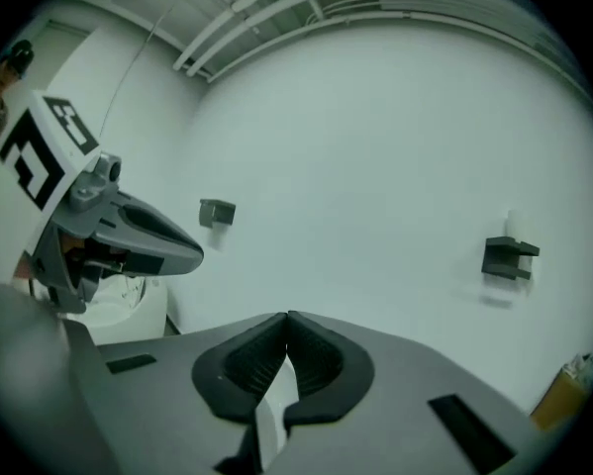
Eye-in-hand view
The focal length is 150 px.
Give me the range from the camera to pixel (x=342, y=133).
49.2cm

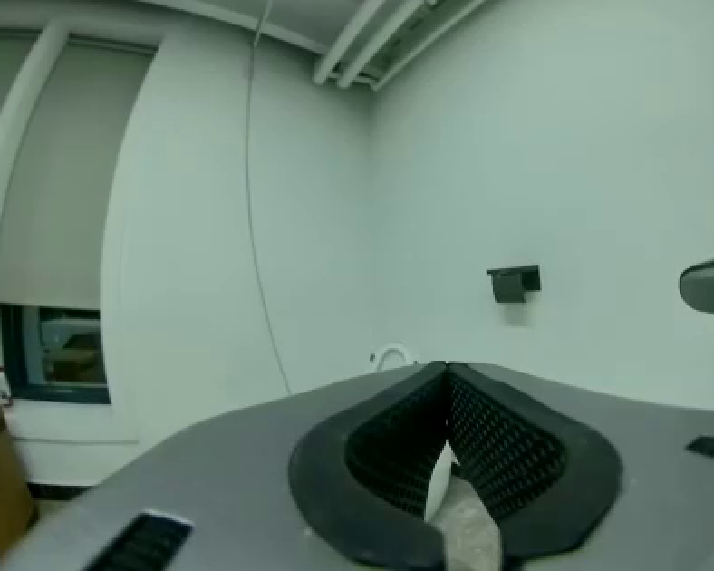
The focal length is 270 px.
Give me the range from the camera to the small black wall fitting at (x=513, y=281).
89.2cm

